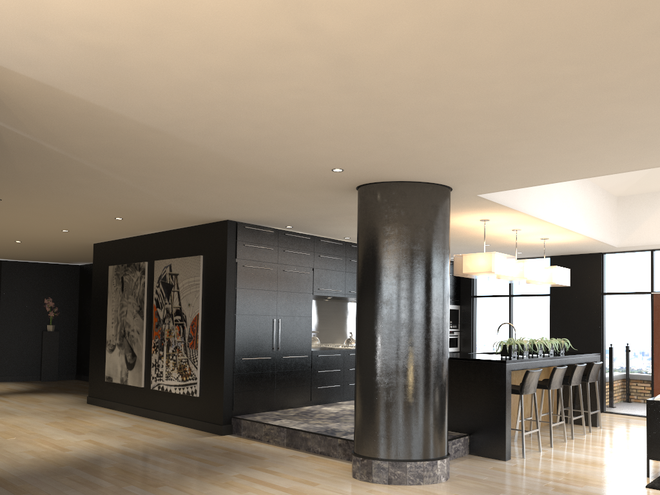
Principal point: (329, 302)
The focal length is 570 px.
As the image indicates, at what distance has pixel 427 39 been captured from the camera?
261 cm

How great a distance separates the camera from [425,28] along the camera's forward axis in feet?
8.25

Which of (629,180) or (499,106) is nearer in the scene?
(499,106)

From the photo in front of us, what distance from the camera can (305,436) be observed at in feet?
20.9

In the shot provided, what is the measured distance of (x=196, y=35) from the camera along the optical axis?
2611 millimetres

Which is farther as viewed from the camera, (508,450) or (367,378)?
(508,450)

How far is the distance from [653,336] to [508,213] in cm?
443

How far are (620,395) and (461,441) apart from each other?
481cm

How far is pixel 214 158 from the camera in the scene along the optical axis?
4.58 metres

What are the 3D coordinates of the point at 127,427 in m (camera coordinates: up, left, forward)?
(-1.67, 2.70, 7.57)

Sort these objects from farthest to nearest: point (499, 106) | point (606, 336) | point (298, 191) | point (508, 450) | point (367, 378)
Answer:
point (606, 336) → point (508, 450) → point (298, 191) → point (367, 378) → point (499, 106)

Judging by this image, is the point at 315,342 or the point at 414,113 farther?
the point at 315,342

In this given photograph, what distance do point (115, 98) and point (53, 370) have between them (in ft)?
37.0

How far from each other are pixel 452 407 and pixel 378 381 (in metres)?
1.72

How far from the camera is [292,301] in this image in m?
8.05

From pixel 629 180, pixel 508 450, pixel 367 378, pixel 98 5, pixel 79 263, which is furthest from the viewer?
pixel 79 263

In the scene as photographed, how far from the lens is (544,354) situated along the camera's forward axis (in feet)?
24.8

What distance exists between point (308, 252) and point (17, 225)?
4115 mm

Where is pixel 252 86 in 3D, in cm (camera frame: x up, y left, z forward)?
(120, 43, 315)

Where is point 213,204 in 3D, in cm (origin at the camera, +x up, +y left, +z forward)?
(109, 131, 636)

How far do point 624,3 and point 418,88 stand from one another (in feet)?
3.62

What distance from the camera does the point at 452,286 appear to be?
37.2 ft

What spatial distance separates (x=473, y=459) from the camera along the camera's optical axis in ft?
20.0
